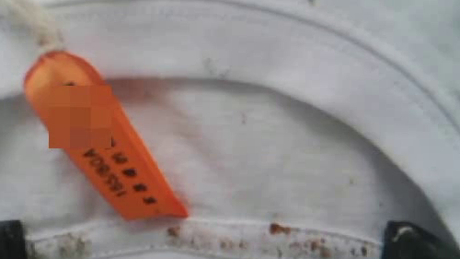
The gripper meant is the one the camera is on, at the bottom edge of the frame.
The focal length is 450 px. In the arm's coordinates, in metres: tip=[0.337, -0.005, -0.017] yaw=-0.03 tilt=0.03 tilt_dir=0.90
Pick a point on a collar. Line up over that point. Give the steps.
Collar: at (212, 246)
Going straight down, the gripper lands at: (206, 246)
Gap right in the image ≈ 0.001 m
Gap up in the image ≈ 0.000 m
Image right, in the arm's axes = (cos(yaw), sin(yaw)) = (cos(-0.03), sin(-0.03)) = (1.000, -0.030)
Image up, in the arm's axes = (-sin(yaw), cos(yaw)) = (0.030, 1.000)
Move = gap right × image right + gap up × image up = 0.001 × (1.000, -0.030) + 0.000 × (0.030, 1.000) = (0.001, 0.000) m
Target = tip + move = (0.337, -0.005) + (0.001, 0.000) = (0.338, -0.005) m
Distance to move = √(0.001² + 0.000²) = 0.001 m
Lined up before the move (within 0.02 m)? 0.001 < 0.02, so yes
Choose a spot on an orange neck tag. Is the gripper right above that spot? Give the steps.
Orange neck tag: at (105, 140)
Going straight down, the gripper lands at: (206, 246)
Gap right in the image ≈ -0.024 m
Gap up in the image ≈ 0.034 m
Image right, in the arm's axes = (cos(yaw), sin(yaw)) = (cos(-0.03), sin(-0.03)) = (1.000, -0.030)
Image up, in the arm's axes = (-sin(yaw), cos(yaw)) = (0.030, 1.000)
Move = gap right × image right + gap up × image up = -0.024 × (1.000, -0.030) + 0.034 × (0.030, 1.000) = (-0.023, 0.035) m
Target = tip + move = (0.337, -0.005) + (-0.023, 0.035) = (0.314, 0.030) m
Distance to move = √((-0.023)² + 0.035²) = 0.042 m
Lined up (within 0.02 m)? 0.042 ≥ 0.02, so no
